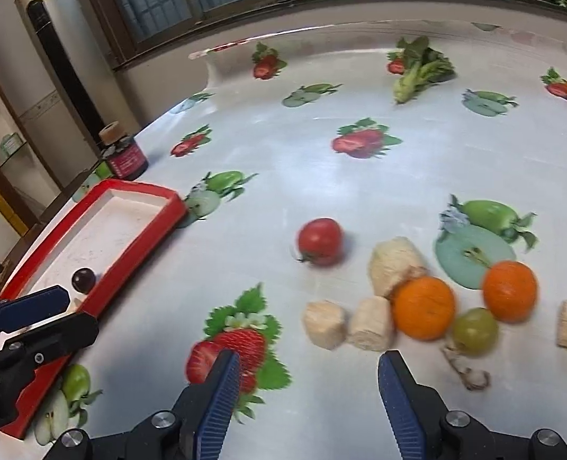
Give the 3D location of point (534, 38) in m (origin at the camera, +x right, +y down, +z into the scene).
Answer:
(0.393, -0.336, 0.342)

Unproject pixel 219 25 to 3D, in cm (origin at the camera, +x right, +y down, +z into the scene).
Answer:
(-33.3, -104.4, 138.8)

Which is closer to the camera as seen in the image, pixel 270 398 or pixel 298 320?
pixel 270 398

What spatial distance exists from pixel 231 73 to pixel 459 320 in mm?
650

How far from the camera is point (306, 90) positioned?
0.501m

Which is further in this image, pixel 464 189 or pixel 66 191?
pixel 66 191

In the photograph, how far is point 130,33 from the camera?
1727 millimetres

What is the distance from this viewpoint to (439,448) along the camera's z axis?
0.195 ft

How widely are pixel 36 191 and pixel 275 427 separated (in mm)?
2320

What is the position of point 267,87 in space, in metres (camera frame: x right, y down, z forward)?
(-0.033, -0.264, 0.561)

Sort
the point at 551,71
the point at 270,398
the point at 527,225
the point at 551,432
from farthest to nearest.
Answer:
1. the point at 551,71
2. the point at 527,225
3. the point at 270,398
4. the point at 551,432

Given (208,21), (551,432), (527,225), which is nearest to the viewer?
(551,432)

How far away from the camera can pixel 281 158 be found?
35.2cm

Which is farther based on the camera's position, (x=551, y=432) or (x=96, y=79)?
(x=96, y=79)

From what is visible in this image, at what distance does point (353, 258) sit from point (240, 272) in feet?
0.282

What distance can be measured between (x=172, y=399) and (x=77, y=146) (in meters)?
2.304

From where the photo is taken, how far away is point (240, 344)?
201mm

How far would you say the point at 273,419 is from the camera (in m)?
0.159

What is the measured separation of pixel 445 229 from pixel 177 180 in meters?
0.317

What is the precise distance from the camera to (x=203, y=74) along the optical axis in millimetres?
1661

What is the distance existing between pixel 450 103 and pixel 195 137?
1.217 feet

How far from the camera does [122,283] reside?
0.887 feet

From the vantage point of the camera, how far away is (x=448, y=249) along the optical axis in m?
0.206
